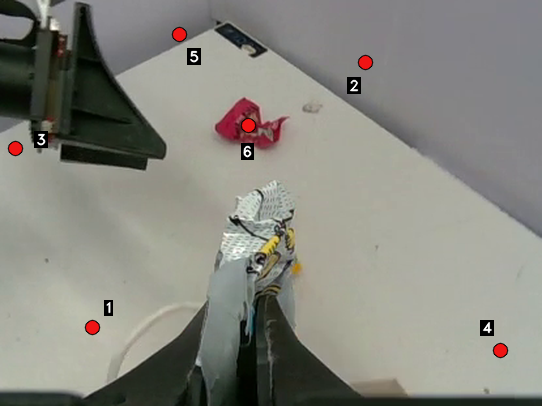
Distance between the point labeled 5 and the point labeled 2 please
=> 37.3 cm.
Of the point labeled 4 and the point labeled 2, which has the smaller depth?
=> The point labeled 4.
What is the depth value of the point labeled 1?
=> 56.9 cm.
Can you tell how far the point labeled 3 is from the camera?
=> 75.0 cm.
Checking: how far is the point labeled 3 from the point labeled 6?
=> 34.3 cm.
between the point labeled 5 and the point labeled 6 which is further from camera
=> The point labeled 5.
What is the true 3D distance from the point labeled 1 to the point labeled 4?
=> 46.0 cm.
